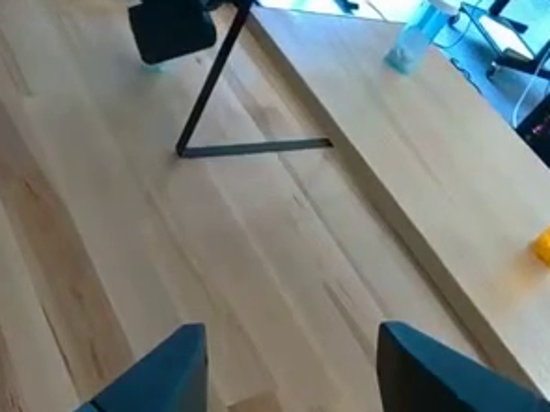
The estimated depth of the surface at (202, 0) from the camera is 494 millimetres.
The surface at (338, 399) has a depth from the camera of 426 millimetres.
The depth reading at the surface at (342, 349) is 461 millimetres.
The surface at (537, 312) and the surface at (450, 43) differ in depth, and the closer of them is the surface at (537, 312).
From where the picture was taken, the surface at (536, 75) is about 3461 millimetres away.
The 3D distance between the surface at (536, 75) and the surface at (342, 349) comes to 3409 millimetres.
